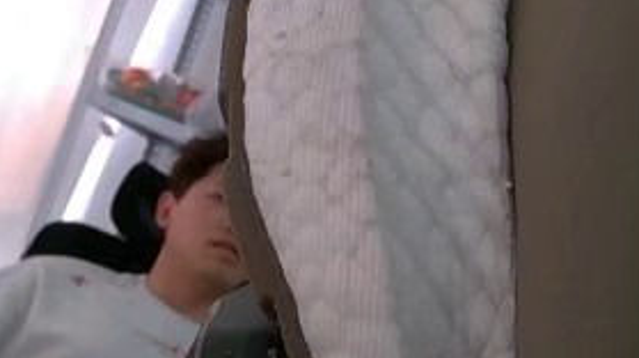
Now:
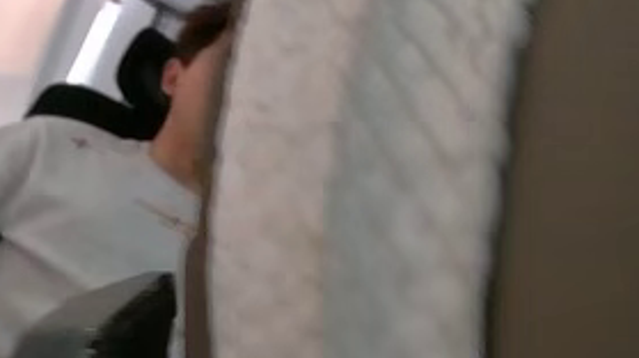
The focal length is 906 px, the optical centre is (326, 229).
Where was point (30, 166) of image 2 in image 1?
[30, 305]
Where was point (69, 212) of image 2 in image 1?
[69, 349]
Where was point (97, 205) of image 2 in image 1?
[96, 341]
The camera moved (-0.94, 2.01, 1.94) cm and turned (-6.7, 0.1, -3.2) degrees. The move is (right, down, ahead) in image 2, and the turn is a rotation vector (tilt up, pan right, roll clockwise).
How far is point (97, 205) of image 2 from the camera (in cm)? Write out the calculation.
In image 1: (96, 341)
Lens distortion: small
Without the rotation = (96, 341) rotated by (6.7, -0.1, 3.2) degrees = (93, 222)
Disparity in y = 222 - 205 = 17 px
Pixels from centre = 222 - 229 = -7 px
Depth = (focal length * move down - pixels from centre * move ahead) / disparity = (906 * 2.01 - (-7) * 1.94) / 17 = (1821.06 - (-13.58)) / 17 = 1834.64 / 17 = 107.9 cm
